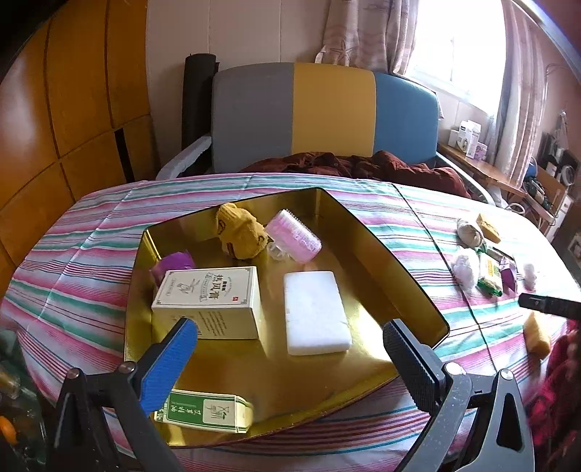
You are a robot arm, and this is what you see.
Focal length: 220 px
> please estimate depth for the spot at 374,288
25.8 centimeters
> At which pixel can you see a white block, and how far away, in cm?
313,312, 21.0 centimeters
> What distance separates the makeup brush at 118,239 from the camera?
This image doesn't seem to have a makeup brush in it.
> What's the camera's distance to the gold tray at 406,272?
20.8 centimeters
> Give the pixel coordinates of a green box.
203,414
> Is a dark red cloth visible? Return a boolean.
true
